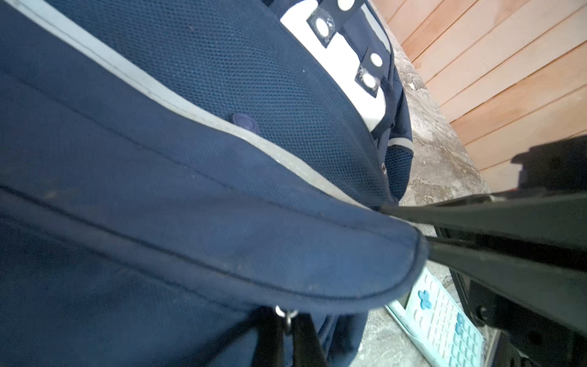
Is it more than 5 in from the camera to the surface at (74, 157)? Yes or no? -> no
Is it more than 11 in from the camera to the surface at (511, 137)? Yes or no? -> yes
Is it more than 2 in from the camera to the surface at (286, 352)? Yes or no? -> yes
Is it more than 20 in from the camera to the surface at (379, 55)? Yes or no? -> no
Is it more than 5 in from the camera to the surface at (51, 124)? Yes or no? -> no
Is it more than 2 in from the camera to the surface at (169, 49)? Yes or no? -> yes
